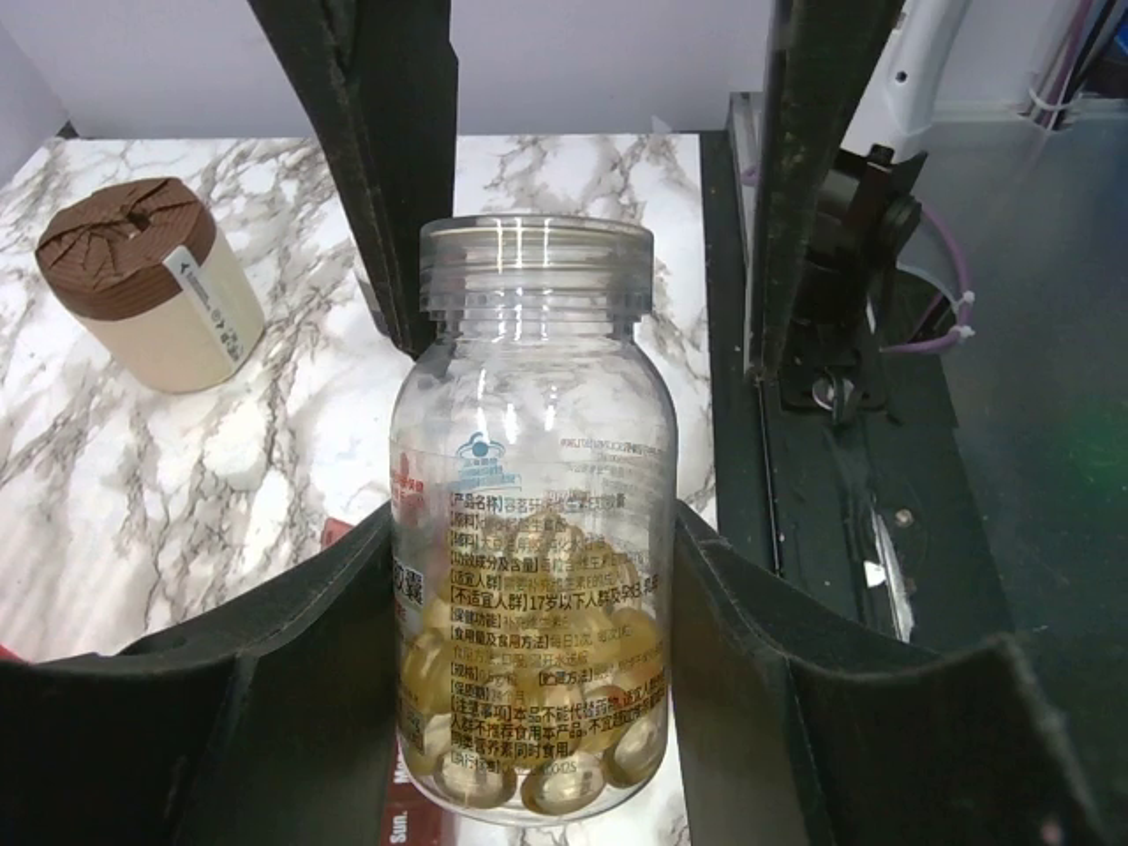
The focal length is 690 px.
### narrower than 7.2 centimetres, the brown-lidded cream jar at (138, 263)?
No

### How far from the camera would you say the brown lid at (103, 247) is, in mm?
442 millimetres

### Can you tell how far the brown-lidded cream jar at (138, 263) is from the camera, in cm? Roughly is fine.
44 centimetres

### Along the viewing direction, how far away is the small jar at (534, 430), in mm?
102 millimetres

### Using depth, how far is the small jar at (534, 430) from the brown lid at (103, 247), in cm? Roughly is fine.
47 centimetres

